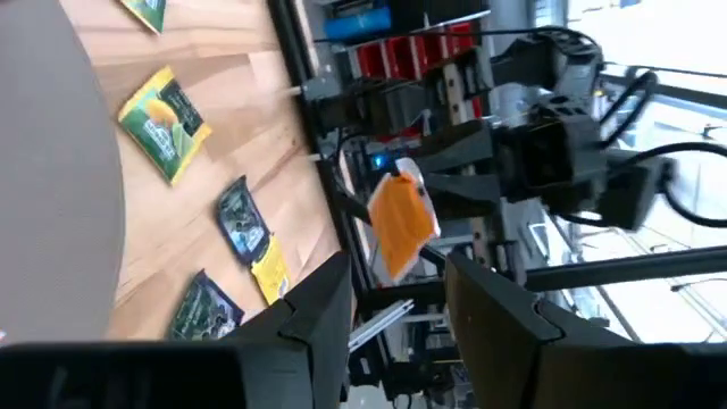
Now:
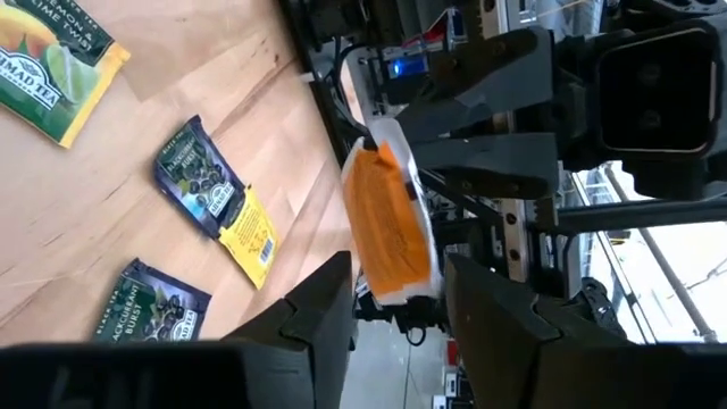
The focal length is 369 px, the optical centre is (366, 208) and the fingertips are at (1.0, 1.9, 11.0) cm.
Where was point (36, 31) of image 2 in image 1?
[169, 114]
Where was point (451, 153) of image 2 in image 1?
[439, 182]
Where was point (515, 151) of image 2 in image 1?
[475, 185]
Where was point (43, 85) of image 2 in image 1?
[169, 146]
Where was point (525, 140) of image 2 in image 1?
[480, 178]
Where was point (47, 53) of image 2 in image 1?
[172, 127]
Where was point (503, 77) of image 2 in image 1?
[464, 144]
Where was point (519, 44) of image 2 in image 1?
[472, 127]
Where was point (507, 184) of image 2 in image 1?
[471, 207]
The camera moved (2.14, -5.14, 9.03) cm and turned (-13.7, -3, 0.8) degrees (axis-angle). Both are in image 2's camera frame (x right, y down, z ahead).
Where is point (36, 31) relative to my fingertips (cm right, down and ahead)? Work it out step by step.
In image 1: (169, 114)
Lens distortion: small
Without the rotation = (169, 114) rotated by (13.7, 3, -0.8) degrees = (174, 19)
Shift in x = 174 - 36 = 138 px
Pixels from centre = 174 - 366 = -192 px
Depth = (focal length * move right - pixels from centre * move ahead) / shift = (369 * 2.14 - (-192) * 9.03) / 138 = (789.66 - (-1733.76)) / 138 = 2523.42 / 138 = 18.3 cm
Right of the camera ≈ -16.5 cm
Down from the camera ≈ -8.9 cm
Offset = (right, down, depth) - fingertips = (-16.5, -8.9, 18.3) - (1.0, 1.9, 11.0) = (-17.5, -10.8, 7.3) cm
Between the fingers? no
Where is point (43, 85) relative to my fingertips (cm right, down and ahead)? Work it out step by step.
In image 1: (169, 146)
Lens distortion: small
Without the rotation = (169, 146) rotated by (13.7, 3, -0.8) degrees = (179, 56)
Shift in x = 179 - 43 = 136 px
Pixels from centre = 179 - 366 = -187 px
Depth = (focal length * move right - pixels from centre * move ahead) / shift = (369 * 2.14 - (-187) * 9.03) / 136 = (789.66 - (-1688.61)) / 136 = 2478.27 / 136 = 18.2 cm
Right of the camera ≈ -16.1 cm
Down from the camera ≈ -6.1 cm
Offset = (right, down, depth) - fingertips = (-16.1, -6.1, 18.2) - (1.0, 1.9, 11.0) = (-17.1, -8.0, 7.2) cm
Between the fingers? no
